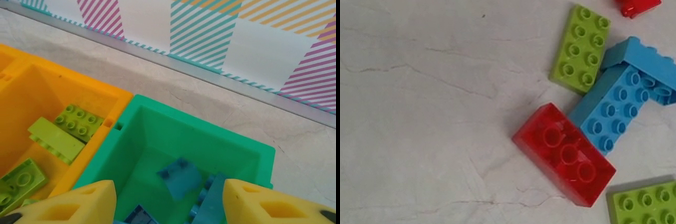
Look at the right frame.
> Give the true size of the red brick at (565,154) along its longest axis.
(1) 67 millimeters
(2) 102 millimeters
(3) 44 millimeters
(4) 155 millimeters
(1) 67 millimeters
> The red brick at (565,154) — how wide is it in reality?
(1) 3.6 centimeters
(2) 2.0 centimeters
(1) 3.6 centimeters
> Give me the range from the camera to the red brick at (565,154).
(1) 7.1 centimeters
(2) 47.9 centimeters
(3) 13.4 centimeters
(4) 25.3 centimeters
(4) 25.3 centimeters
